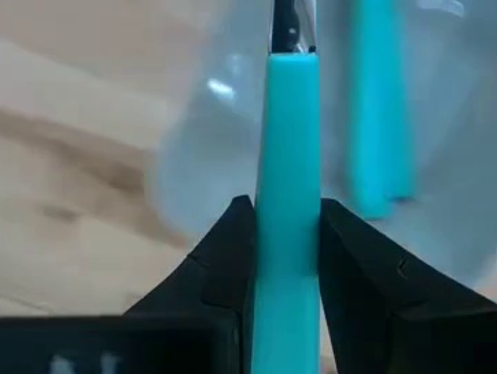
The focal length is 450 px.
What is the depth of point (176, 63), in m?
0.23
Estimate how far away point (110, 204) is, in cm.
26.8
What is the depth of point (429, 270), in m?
0.07
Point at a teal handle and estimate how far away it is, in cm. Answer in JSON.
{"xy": [289, 182], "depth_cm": 9.4}
